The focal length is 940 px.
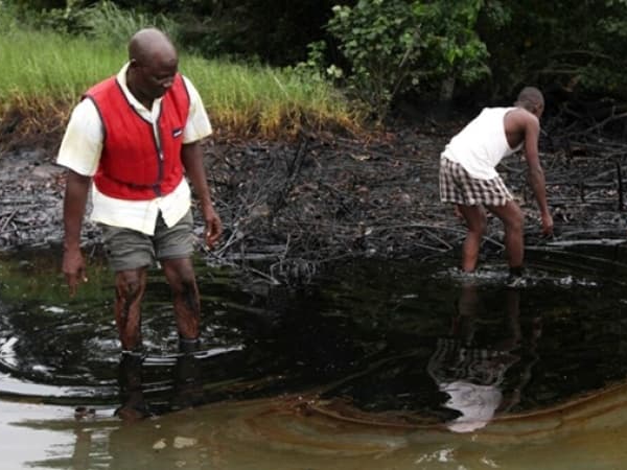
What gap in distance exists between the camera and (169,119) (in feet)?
14.8

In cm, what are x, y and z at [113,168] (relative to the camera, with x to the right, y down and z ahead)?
(-96, -32, 451)

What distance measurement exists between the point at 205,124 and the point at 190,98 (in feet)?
0.62

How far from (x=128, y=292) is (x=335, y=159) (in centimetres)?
534

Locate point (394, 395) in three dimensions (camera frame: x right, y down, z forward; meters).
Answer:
(0.40, 0.78, 4.58)

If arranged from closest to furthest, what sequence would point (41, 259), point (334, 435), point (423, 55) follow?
point (334, 435)
point (41, 259)
point (423, 55)

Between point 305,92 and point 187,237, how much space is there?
622cm

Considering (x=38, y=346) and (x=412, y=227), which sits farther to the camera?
(x=412, y=227)

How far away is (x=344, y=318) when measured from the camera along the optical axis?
5807 mm

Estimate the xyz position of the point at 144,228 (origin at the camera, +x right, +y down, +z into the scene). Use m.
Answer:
(-0.84, -0.03, 4.65)

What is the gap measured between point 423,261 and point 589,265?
1235 millimetres

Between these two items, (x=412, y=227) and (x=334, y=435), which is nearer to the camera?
(x=334, y=435)

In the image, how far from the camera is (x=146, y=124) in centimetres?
441

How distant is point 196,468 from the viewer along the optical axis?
3744 mm

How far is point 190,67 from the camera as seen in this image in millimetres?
11175

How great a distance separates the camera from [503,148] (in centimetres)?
637

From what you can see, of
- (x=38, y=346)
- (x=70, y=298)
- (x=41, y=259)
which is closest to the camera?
(x=38, y=346)

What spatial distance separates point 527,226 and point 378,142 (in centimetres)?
308

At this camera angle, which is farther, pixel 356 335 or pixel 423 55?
pixel 423 55

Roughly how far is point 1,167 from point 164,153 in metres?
5.43

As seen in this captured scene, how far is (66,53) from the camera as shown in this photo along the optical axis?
36.7 feet

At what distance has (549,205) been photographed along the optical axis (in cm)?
852

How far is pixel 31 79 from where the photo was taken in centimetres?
1027
